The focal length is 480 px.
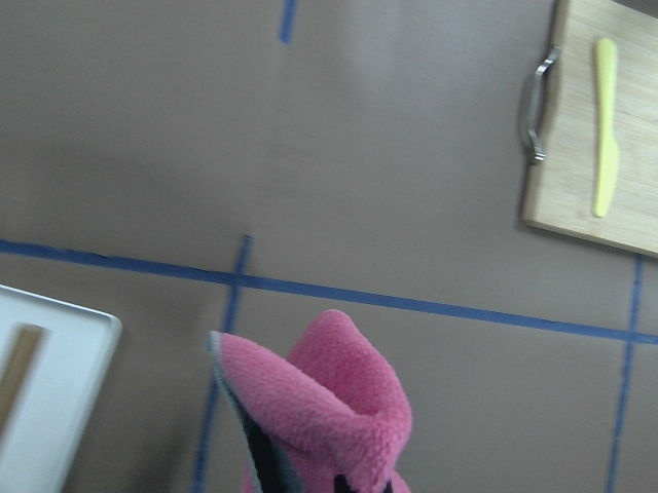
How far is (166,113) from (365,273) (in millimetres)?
210

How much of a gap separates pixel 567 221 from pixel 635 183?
0.090 meters

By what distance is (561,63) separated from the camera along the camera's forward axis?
45.6cm

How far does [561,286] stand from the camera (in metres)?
0.464

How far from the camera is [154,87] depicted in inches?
14.89

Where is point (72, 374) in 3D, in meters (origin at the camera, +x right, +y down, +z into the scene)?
(-0.191, 0.093, 0.355)

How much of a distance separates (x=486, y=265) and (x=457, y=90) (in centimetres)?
16.5

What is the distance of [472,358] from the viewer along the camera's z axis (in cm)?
43.8

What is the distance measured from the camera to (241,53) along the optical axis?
15.60 inches

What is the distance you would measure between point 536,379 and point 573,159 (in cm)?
21.2

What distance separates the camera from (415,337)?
425mm

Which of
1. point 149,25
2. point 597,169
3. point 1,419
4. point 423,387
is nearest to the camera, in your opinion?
point 1,419

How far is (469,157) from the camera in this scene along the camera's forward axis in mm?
444

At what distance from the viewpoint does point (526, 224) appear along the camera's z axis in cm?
45.5

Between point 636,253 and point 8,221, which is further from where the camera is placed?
point 636,253

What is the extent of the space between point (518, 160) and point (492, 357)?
7.42 inches

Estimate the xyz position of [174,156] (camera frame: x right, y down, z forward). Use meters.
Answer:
(-0.123, -0.074, 0.380)

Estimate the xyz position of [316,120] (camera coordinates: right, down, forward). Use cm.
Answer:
(-1.1, -11.0, 41.0)

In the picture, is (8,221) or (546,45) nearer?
(8,221)

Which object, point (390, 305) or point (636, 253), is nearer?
point (390, 305)

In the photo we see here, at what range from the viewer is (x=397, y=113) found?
0.428 meters

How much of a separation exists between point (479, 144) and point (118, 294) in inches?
13.36

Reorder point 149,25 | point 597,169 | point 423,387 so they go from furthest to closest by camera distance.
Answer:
point 597,169
point 423,387
point 149,25
